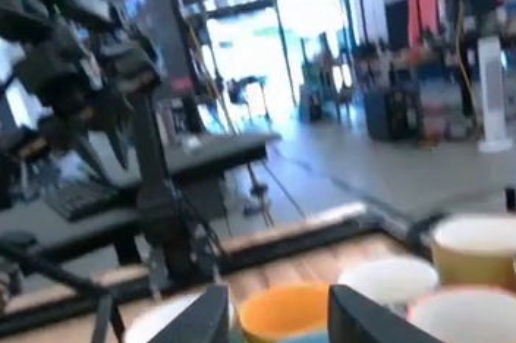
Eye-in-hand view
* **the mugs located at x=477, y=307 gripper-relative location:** Right by 0.162 metres, down by 0.123 metres, forward by 0.202 metres.
